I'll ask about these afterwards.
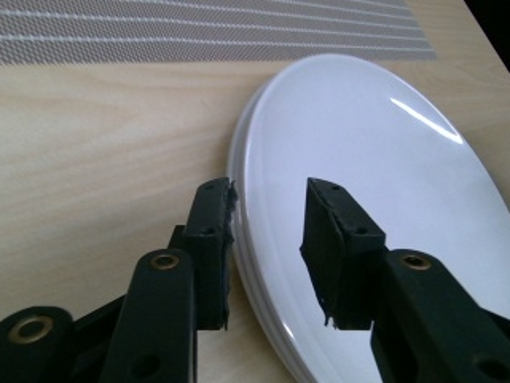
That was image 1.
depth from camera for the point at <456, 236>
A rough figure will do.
~222 mm.
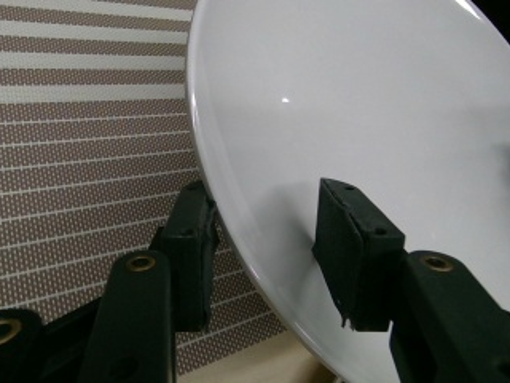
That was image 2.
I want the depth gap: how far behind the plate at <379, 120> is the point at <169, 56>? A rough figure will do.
~81 mm.
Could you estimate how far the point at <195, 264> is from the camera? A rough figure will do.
~75 mm.
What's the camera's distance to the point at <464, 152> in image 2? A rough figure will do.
~168 mm.
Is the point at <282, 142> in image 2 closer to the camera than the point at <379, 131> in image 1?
Yes.
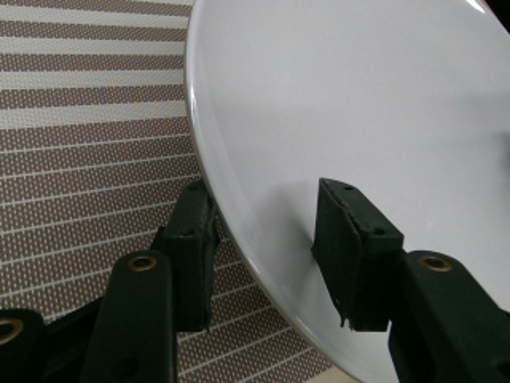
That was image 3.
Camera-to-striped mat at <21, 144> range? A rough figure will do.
~156 mm.
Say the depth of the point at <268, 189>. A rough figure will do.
~103 mm.
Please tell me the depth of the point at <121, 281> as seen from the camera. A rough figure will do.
~64 mm.
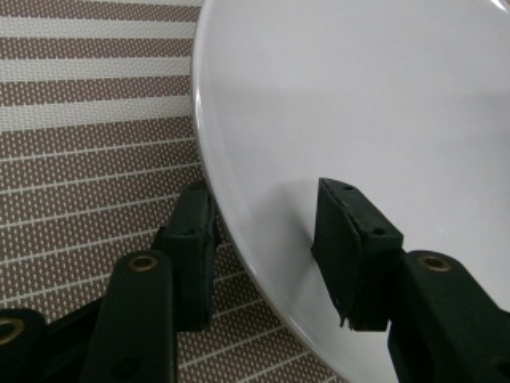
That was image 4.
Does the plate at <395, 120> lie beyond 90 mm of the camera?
Yes.
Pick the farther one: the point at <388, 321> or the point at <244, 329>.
The point at <244, 329>.
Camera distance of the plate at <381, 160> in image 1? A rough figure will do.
~215 mm.
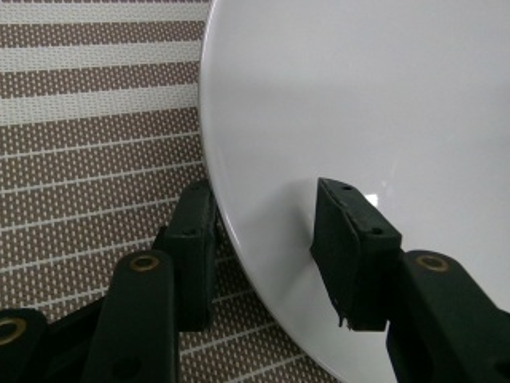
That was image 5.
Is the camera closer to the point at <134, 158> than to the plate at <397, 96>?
Yes.
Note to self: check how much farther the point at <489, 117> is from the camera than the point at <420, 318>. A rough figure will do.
~103 mm.
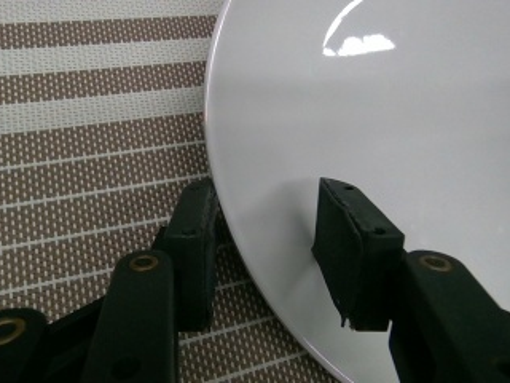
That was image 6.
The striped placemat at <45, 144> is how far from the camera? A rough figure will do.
~111 mm.
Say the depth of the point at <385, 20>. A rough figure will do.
~152 mm.
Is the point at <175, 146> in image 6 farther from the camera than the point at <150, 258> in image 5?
Yes.
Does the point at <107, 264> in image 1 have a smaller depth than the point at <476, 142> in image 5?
Yes.
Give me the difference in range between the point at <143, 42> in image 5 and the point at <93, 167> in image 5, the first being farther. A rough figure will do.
~25 mm.
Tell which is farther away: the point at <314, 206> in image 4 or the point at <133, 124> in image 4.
The point at <133, 124> in image 4.
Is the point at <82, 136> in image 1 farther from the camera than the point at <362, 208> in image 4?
Yes.
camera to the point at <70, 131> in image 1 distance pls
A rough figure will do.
~135 mm.
